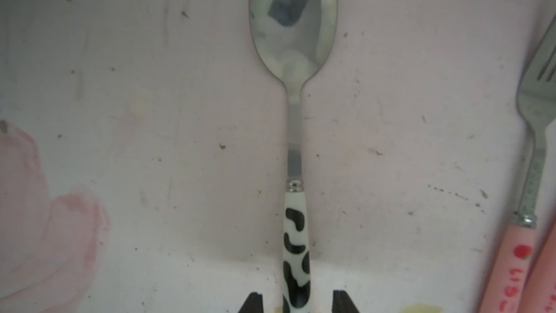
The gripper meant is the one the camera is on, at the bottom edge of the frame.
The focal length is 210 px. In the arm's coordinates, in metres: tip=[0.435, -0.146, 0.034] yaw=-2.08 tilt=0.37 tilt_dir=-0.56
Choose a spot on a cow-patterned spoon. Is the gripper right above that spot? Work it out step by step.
Cow-patterned spoon: at (292, 25)
Spot straight below the gripper: (298, 292)
Offset right in the image ≈ -0.002 m
Offset up in the image ≈ 0.118 m
Image right, in the arm's axes = (cos(yaw), sin(yaw)) = (cos(-2.08), sin(-2.08)) = (-0.487, -0.873)
Image up, in the arm's axes = (-sin(yaw), cos(yaw)) = (0.873, -0.487)
Move = offset right × image right + offset up × image up = -0.002 × (-0.487, -0.873) + 0.118 × (0.873, -0.487) = (0.104, -0.056) m
Target = tip + move = (0.435, -0.146) + (0.104, -0.056) = (0.539, -0.202) m
Distance to move = √(0.104² + (-0.056)²) = 0.118 m
Lined up (within 0.02 m)? 0.118 ≥ 0.02, so no
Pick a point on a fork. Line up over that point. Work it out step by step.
Fork: at (516, 253)
Spot straight below the gripper: (298, 292)
Offset right in the image ≈ 0.107 m
Offset up in the image ≈ 0.017 m
Image right, in the arm's axes = (cos(yaw), sin(yaw)) = (cos(-2.08), sin(-2.08)) = (-0.487, -0.873)
Image up, in the arm's axes = (-sin(yaw), cos(yaw)) = (0.873, -0.487)
Move = offset right × image right + offset up × image up = 0.107 × (-0.487, -0.873) + 0.017 × (0.873, -0.487) = (-0.037, -0.102) m
Target = tip + move = (0.435, -0.146) + (-0.037, -0.102) = (0.398, -0.248) m
Distance to move = √((-0.037)² + (-0.102)²) = 0.109 m
Lined up before moving (within 0.02 m)? 0.109 ≥ 0.02, so no
